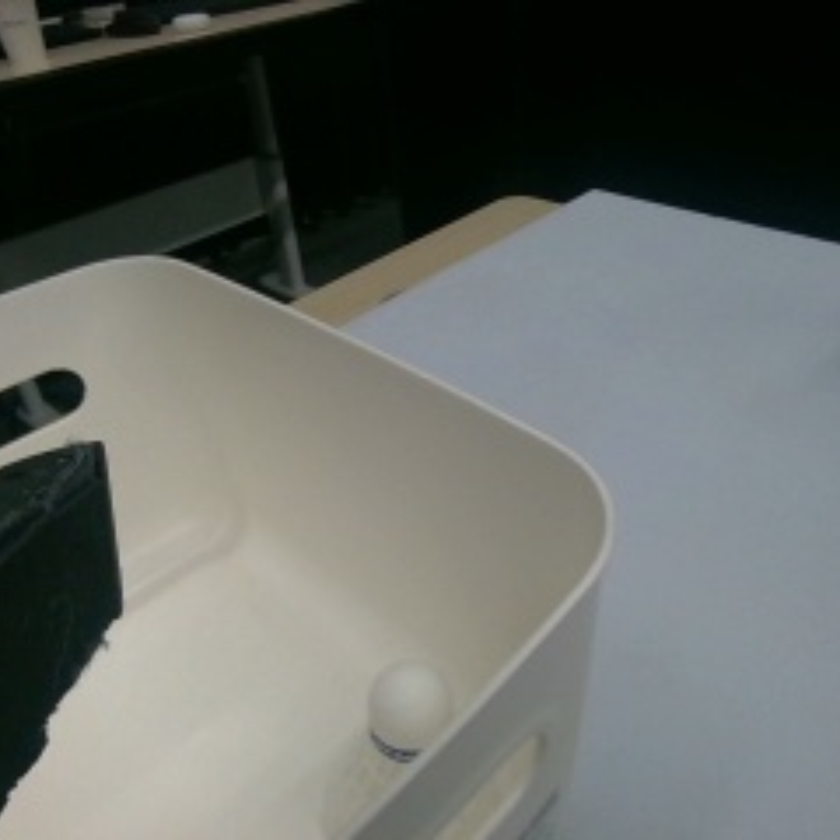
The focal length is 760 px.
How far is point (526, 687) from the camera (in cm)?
15.7
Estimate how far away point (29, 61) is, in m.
1.118
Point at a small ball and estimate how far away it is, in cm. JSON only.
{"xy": [411, 712], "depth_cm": 22.3}
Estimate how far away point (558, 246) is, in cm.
66.5
